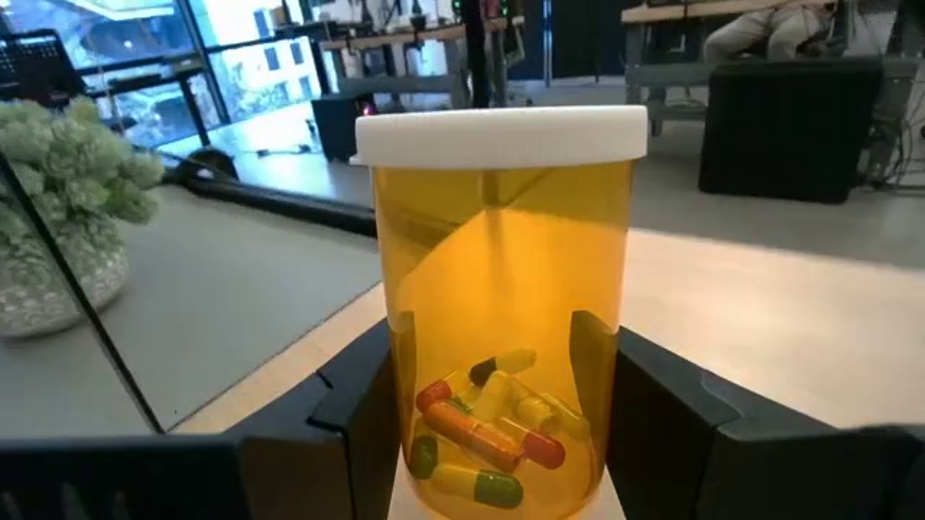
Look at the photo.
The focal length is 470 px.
1. Can you estimate how long the white cap at (551, 136) is?
Options: 7.4 cm | 13.9 cm | 3.9 cm
3.9 cm
2. I'd like the distance from the camera to the white cap at (551, 136).
Options: 2.9 cm | 10.3 cm | 5.4 cm | 19.5 cm
5.4 cm
